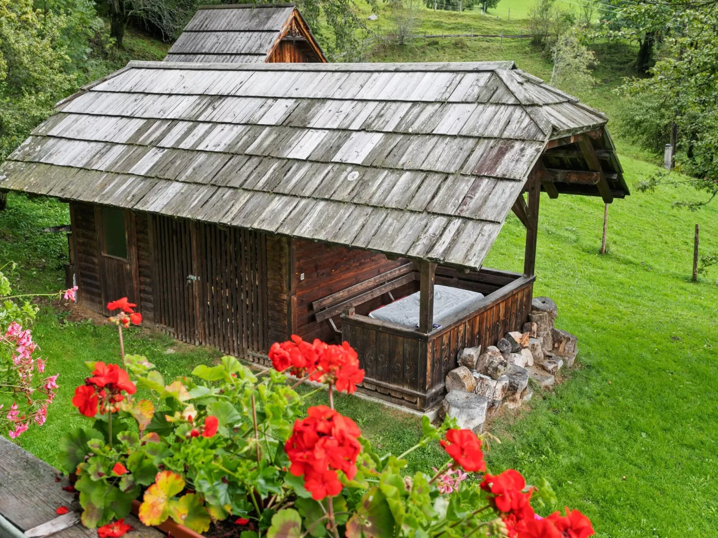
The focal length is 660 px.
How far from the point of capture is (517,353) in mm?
8912

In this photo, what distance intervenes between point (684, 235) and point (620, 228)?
6.94 ft

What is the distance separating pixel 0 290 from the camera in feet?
11.7

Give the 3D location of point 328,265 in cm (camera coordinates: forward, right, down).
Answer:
(902, -41, -5)

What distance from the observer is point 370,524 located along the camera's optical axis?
153cm

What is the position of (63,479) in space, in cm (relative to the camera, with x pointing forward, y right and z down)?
(184, -82, 59)

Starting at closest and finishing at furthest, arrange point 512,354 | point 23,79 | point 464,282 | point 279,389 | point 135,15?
point 279,389, point 512,354, point 464,282, point 23,79, point 135,15

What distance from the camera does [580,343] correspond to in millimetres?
10667

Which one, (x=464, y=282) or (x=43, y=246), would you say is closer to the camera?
(x=464, y=282)

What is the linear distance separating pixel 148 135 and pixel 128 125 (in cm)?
64

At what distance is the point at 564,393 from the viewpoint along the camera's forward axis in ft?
28.6

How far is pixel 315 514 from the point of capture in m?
1.59

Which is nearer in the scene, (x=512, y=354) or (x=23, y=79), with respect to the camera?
(x=512, y=354)

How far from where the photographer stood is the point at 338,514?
5.21ft

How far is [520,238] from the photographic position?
57.3 feet

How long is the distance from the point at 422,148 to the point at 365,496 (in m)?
6.52

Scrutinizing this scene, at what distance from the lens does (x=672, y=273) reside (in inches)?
651

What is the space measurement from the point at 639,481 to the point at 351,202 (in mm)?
4215

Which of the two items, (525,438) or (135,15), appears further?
(135,15)

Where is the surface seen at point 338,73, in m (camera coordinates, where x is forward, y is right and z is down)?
(9.62, -0.29, -2.83)

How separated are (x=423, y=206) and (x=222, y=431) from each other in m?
5.48

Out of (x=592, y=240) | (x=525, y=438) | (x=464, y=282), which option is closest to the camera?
(x=525, y=438)

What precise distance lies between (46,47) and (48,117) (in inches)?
87.9
